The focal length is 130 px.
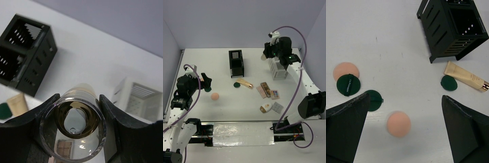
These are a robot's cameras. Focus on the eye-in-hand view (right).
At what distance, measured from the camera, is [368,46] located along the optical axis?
37.6 cm

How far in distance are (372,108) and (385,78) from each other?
87mm

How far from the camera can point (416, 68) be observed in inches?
15.53

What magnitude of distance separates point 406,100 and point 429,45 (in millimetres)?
182

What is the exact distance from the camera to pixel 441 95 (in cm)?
38.8

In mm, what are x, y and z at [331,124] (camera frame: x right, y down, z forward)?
(-46, 26, 81)

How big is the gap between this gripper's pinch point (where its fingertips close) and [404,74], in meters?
0.233

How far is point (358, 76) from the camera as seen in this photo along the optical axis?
34.2cm

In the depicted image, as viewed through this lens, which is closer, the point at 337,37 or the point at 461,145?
the point at 461,145

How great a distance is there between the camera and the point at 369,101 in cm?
15.5

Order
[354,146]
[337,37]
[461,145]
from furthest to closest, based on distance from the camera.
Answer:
[337,37], [354,146], [461,145]

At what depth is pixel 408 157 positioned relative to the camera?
0.316 metres

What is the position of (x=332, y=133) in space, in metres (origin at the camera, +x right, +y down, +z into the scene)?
(-0.046, 0.032, 0.083)

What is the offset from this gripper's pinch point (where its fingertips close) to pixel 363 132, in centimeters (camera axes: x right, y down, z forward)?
(-9.8, 10.0, 15.9)

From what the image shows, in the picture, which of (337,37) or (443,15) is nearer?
(443,15)

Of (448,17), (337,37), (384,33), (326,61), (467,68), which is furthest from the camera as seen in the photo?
(467,68)

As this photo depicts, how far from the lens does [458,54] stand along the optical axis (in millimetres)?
426

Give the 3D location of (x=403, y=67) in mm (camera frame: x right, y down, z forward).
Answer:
(-11, -39, 385)

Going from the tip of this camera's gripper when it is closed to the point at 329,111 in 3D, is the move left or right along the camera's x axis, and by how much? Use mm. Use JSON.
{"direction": "left", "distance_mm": 51}

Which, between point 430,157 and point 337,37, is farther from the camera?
point 337,37

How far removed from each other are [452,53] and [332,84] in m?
0.337

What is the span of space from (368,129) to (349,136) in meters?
0.223

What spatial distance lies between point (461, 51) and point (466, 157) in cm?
37.5

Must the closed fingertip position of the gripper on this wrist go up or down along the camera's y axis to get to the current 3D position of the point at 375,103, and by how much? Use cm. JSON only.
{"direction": "down", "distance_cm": 3.8}

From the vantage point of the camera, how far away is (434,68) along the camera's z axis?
1.348 ft

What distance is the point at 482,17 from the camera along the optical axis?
54.8 centimetres

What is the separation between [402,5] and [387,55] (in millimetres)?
199
